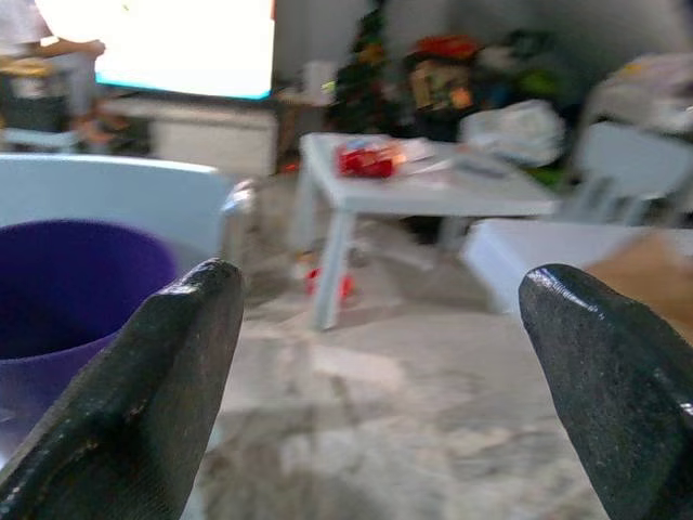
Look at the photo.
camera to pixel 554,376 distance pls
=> 88 millimetres
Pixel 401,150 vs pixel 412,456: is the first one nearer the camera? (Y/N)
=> N
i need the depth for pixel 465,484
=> 989 millimetres
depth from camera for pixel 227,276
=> 92 millimetres
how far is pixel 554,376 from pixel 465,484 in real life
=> 1054 millimetres
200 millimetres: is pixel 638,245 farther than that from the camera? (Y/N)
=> Y
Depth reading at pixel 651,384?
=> 61 millimetres
